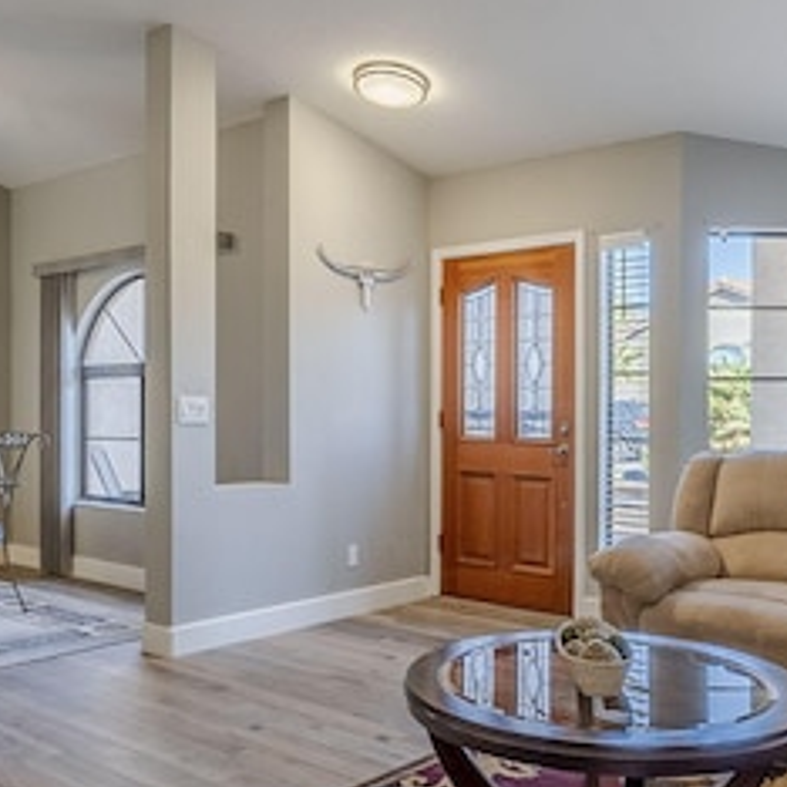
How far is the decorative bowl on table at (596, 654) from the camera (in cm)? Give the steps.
Edges: (591, 618), (591, 697)
True size ≈ 17.7 cm
Apparent size = 697 - 618 = 79 px
Focal length ≈ 960 px
Depth = focal length · true size / apparent size = 960 · 17.7 / 79 = 215.1 cm
